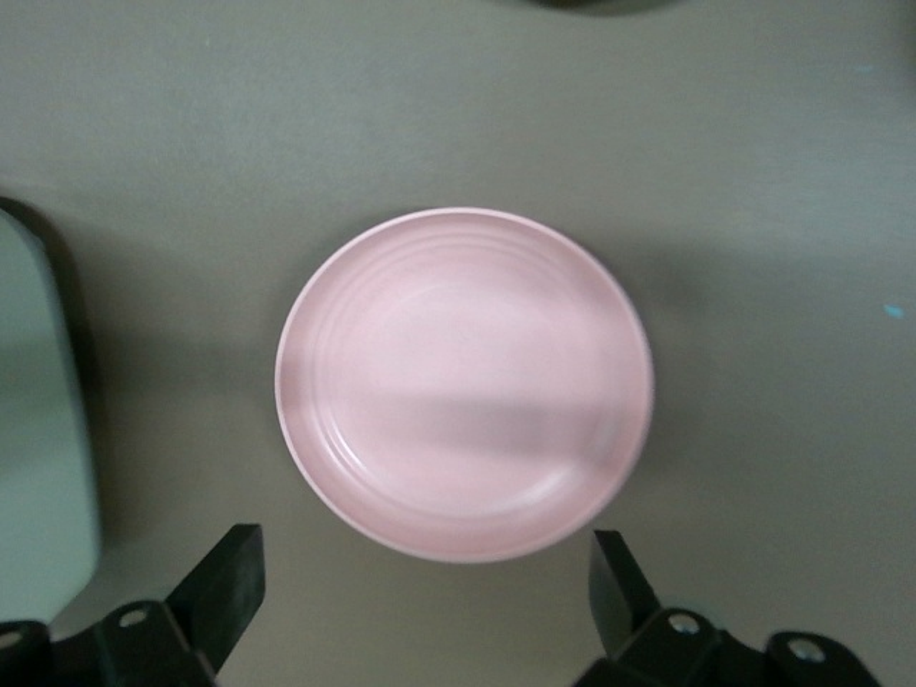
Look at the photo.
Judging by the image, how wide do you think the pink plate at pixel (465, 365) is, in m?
Looks like 0.204 m.

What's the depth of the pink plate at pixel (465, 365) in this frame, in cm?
Roughly 31.4 cm from the viewpoint.

